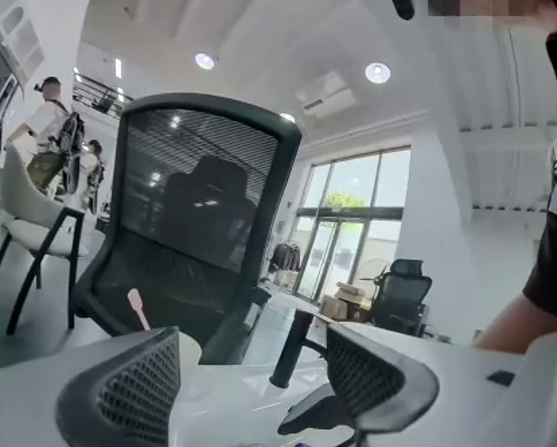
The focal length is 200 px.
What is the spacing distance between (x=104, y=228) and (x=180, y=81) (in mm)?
6667

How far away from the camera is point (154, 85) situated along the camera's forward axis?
465.8 cm

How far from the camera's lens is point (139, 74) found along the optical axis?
167.33 inches

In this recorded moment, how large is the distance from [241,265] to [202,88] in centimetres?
697.9

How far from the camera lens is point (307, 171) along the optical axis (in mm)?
6725

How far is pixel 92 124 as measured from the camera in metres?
3.674

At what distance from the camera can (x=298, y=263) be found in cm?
548.9

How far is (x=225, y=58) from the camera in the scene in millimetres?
4652

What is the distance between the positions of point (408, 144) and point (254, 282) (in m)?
5.414

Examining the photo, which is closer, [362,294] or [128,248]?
[128,248]

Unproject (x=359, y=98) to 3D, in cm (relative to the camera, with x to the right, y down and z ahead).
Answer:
(203.3, -302.2, 441.9)

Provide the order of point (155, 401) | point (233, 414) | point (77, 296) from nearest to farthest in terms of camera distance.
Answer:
point (155, 401) → point (233, 414) → point (77, 296)

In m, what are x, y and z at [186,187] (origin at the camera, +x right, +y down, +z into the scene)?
(-0.197, -0.078, 0.407)

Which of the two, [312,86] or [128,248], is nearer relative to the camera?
[128,248]

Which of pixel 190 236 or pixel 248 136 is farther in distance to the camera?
pixel 190 236

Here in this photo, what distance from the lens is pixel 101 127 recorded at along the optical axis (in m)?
3.868

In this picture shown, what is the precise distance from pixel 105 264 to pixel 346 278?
15.361ft

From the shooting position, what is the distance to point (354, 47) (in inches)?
128.73

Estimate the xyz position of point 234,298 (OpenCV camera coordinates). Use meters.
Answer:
(-0.095, 0.167, 0.426)

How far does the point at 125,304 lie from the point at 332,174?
6271 mm

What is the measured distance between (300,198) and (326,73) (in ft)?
11.980

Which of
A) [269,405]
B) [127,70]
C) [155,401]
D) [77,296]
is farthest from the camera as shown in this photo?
[127,70]

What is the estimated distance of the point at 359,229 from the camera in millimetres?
4755
